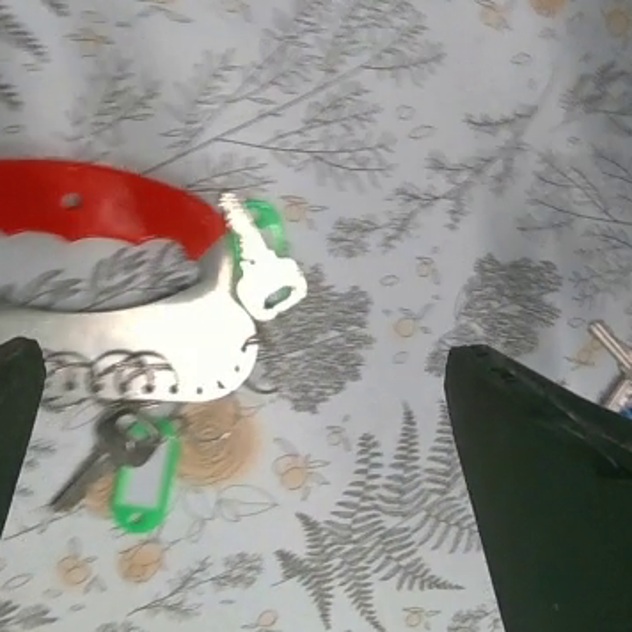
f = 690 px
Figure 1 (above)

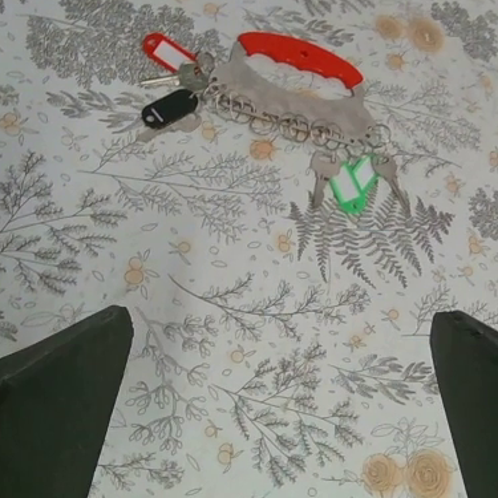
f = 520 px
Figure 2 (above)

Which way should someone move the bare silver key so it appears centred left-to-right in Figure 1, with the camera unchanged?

Right

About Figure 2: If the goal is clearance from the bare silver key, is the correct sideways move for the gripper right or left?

Left

